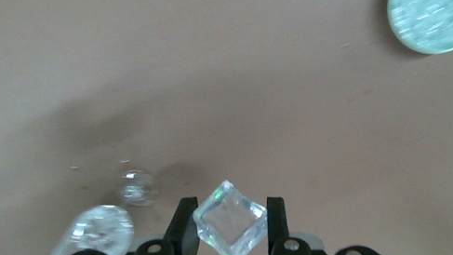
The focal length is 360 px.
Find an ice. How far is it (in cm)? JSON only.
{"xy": [231, 221], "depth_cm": 15.5}
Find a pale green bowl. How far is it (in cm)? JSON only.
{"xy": [442, 0], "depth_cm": 50.3}
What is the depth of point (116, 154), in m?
0.608
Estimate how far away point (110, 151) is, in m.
0.607
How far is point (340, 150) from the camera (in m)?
0.588
